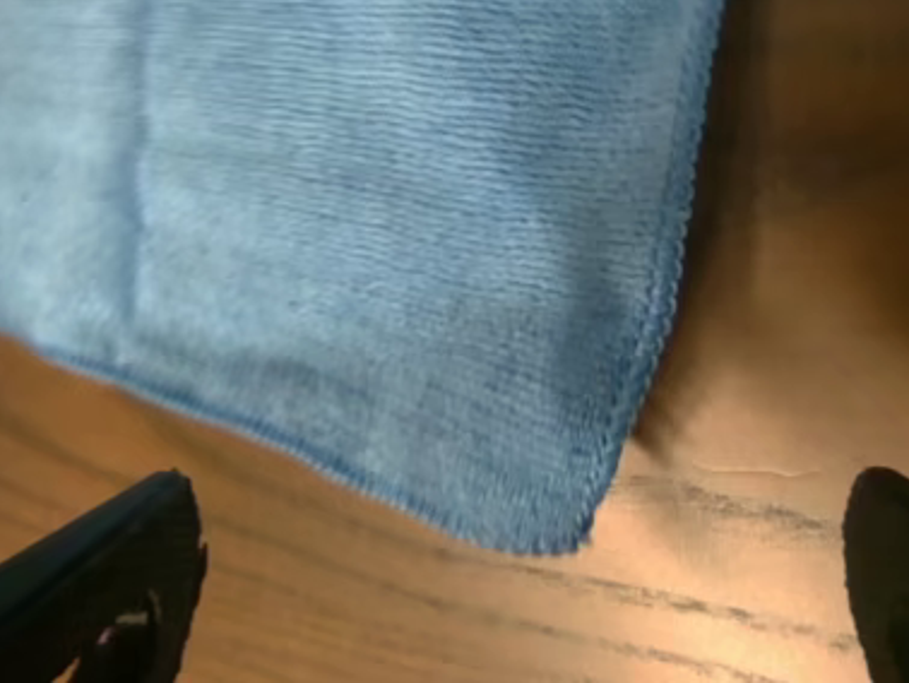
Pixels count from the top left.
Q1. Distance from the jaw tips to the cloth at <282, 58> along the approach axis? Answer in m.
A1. 0.106

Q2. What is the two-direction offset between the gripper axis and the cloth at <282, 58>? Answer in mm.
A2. left: 53, then up: 37

